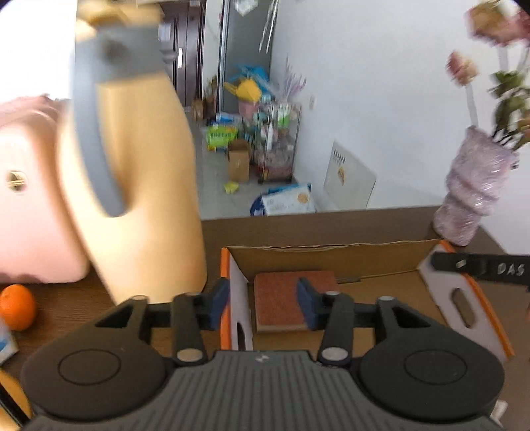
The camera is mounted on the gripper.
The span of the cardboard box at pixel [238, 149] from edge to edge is 0.16 m.
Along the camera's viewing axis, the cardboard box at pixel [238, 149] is 1.97 m out.
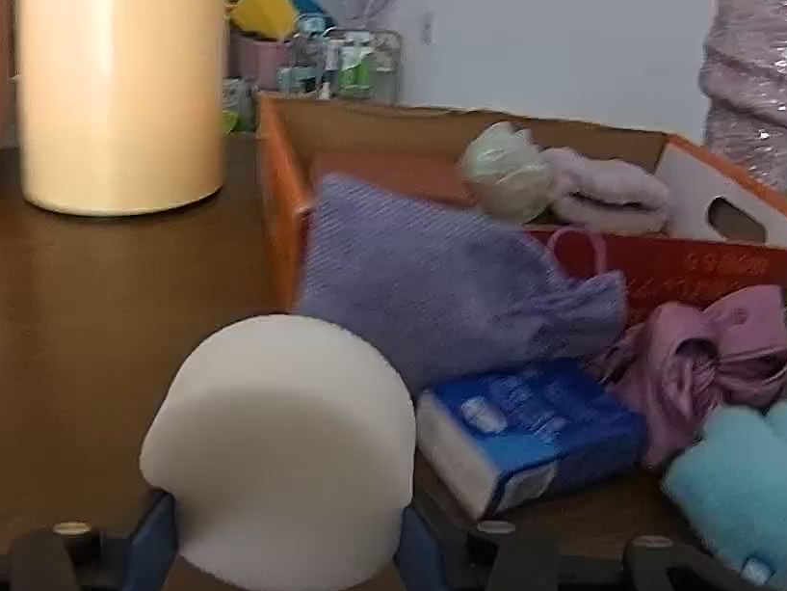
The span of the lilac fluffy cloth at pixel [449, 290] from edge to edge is 0.06 m.
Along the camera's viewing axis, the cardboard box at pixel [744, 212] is 0.42 m out.
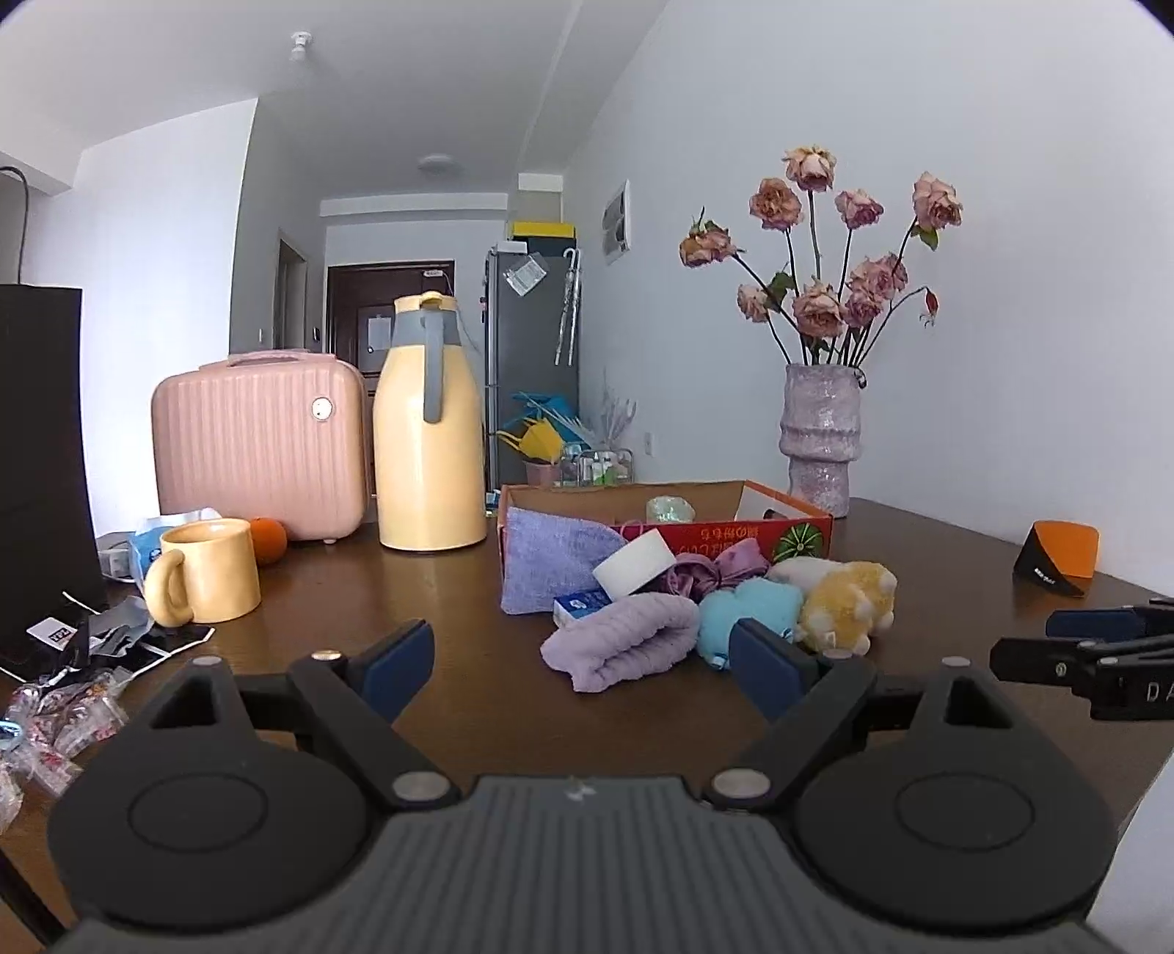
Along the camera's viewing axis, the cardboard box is 0.50 m out.
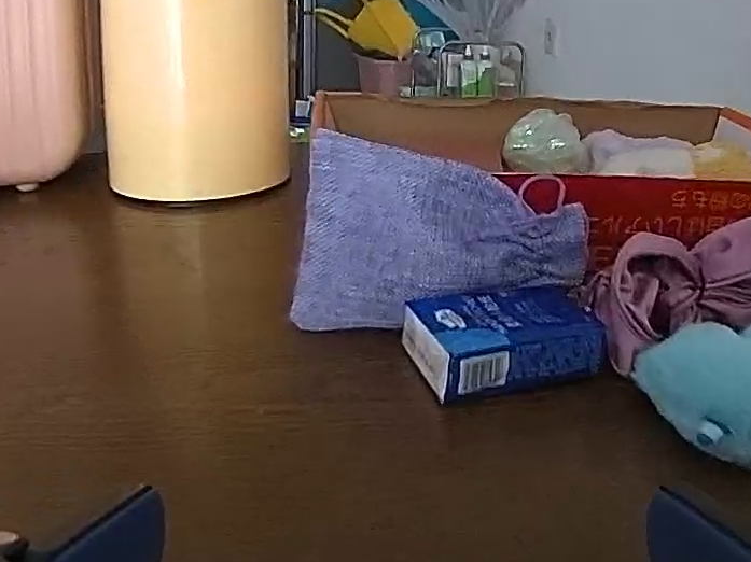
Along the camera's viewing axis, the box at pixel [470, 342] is 0.32 m out.
